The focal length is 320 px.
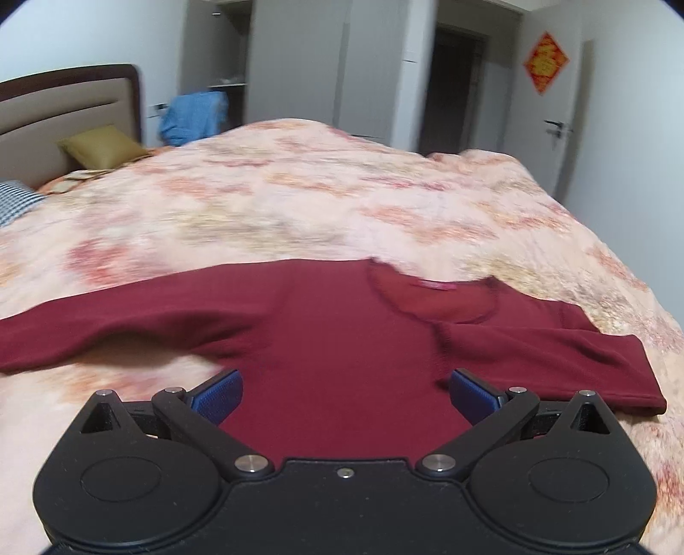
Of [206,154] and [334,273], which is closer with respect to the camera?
[334,273]

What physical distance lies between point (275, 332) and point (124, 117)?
1918mm

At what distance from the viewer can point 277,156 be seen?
1036 millimetres

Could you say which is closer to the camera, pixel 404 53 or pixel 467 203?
pixel 467 203

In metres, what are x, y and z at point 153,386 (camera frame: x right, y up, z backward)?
(-0.165, -0.079, -0.230)

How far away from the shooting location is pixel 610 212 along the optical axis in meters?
1.489

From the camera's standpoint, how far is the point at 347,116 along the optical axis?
2.361 m

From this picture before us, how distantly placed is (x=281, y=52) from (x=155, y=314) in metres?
2.748

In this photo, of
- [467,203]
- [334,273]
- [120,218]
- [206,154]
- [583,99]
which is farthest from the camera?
[583,99]

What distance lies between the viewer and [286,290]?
355 millimetres

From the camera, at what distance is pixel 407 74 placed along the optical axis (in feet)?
6.952

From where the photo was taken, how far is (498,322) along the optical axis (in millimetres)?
347

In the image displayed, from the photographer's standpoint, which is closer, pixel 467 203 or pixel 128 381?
pixel 128 381

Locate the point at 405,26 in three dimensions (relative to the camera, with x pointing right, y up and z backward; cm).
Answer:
(48.2, 216.2, -187.0)

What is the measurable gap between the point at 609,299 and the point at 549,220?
0.330m

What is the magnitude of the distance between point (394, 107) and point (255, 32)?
140.2cm

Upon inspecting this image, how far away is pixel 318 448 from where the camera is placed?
0.208 m

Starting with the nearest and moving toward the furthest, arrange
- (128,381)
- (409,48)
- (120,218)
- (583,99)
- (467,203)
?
(128,381), (120,218), (467,203), (583,99), (409,48)

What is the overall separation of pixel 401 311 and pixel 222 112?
2526 mm

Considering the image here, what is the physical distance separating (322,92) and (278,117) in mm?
438

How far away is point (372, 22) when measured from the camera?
186.9cm

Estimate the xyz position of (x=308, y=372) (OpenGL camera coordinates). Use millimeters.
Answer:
(-32, -66, -264)

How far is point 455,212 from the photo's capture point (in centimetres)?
67.1
